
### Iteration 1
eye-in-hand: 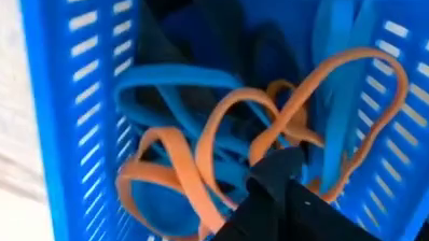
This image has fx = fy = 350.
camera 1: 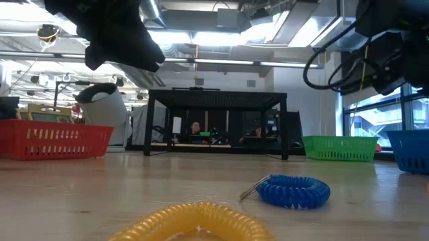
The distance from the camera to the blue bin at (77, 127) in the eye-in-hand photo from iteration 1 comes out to 4.1 inches.

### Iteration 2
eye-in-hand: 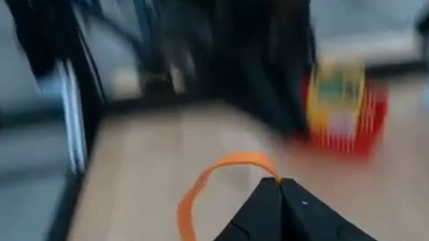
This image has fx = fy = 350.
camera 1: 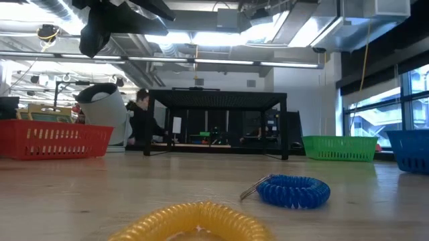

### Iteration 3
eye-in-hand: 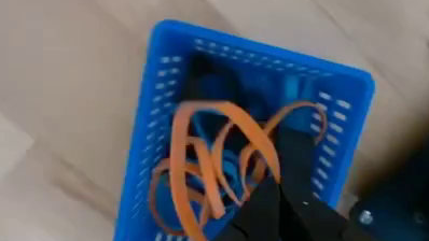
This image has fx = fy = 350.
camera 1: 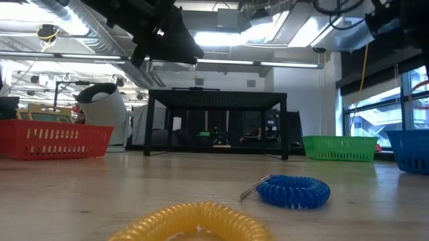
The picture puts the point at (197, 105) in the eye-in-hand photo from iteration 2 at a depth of 25.7 inches.
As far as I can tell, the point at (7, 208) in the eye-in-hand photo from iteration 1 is 7.3 inches from the camera.
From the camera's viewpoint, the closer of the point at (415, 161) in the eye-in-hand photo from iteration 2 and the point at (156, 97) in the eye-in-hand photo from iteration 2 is the point at (415, 161) in the eye-in-hand photo from iteration 2.
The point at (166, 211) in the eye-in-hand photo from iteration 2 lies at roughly 17.8 inches from the camera.
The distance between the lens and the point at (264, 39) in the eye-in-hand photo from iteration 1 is 5.1 inches.
